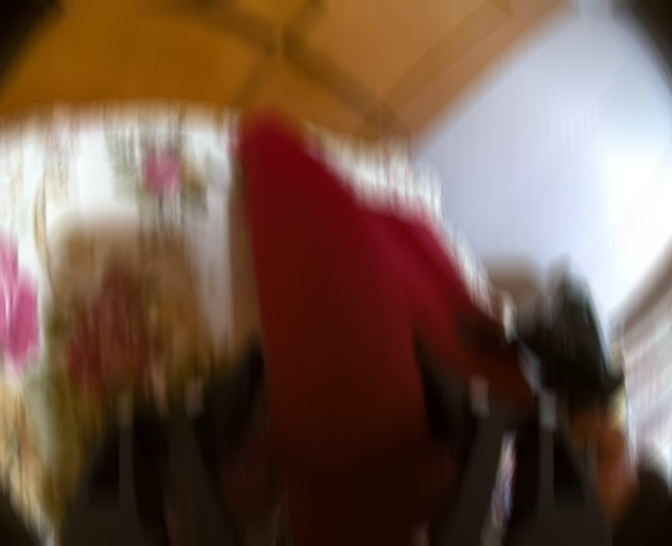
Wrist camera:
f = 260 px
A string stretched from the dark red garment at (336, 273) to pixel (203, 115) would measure 34.0 cm.
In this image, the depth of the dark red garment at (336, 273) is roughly 10.1 cm.
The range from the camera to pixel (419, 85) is 52.0 cm.
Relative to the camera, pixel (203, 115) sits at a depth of 27.2 cm.
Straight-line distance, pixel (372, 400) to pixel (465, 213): 97.2 cm.
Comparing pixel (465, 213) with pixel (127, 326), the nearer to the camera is pixel (127, 326).
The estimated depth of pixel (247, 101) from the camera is 30.2 cm.
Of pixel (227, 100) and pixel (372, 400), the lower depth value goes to pixel (372, 400).
